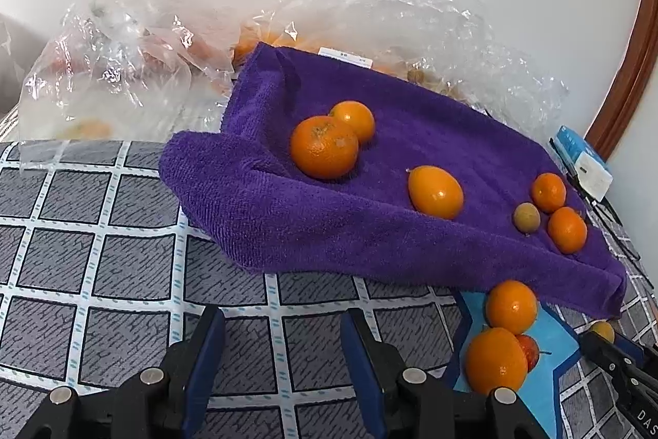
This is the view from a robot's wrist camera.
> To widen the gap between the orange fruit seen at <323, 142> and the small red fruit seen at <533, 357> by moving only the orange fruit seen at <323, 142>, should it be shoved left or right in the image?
left
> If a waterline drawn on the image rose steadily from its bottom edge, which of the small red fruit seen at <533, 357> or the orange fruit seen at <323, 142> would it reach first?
the small red fruit
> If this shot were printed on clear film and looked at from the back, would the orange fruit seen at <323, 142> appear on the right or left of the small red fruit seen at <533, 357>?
right
